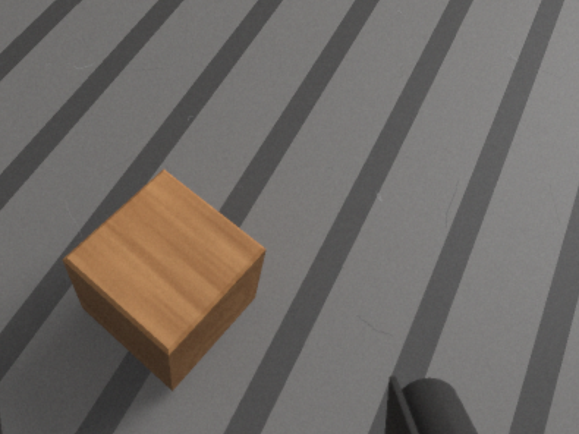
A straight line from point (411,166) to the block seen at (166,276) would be 12 cm long.
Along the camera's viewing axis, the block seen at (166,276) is 17 cm out.
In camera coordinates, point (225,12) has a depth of 27 cm.
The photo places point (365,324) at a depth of 21 cm.
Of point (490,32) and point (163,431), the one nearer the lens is point (163,431).
